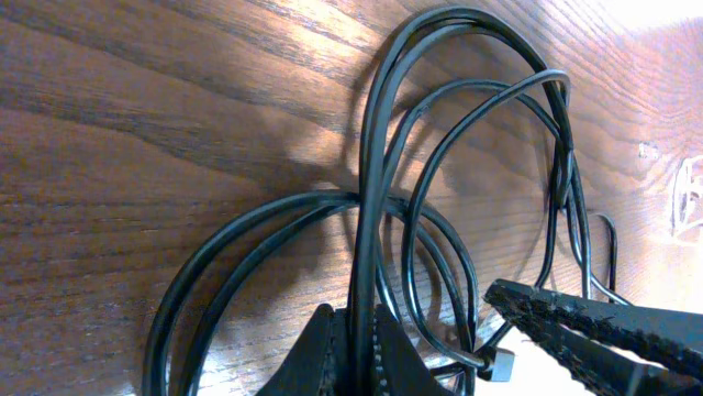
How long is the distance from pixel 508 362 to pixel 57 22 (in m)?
0.196

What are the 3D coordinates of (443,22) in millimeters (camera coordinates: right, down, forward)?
(33, -66, 133)

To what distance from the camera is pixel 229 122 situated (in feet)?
0.292

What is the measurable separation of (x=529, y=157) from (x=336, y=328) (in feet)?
0.527

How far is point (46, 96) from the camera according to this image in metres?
0.067

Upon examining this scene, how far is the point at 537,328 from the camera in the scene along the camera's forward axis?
0.130m

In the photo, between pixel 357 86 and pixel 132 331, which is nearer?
pixel 132 331

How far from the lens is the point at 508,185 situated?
0.183m

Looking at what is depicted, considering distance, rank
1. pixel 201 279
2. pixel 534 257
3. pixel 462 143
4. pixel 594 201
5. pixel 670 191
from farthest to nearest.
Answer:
pixel 670 191 → pixel 594 201 → pixel 534 257 → pixel 462 143 → pixel 201 279

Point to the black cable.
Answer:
(365, 187)

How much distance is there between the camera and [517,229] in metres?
0.196

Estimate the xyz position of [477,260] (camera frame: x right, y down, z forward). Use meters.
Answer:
(0.059, 0.030, 0.172)

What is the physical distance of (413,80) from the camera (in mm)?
130

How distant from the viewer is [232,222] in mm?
91

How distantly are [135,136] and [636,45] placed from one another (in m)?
0.386

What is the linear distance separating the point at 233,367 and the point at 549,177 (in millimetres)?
202

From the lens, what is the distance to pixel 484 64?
158 millimetres

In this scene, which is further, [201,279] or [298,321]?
[298,321]
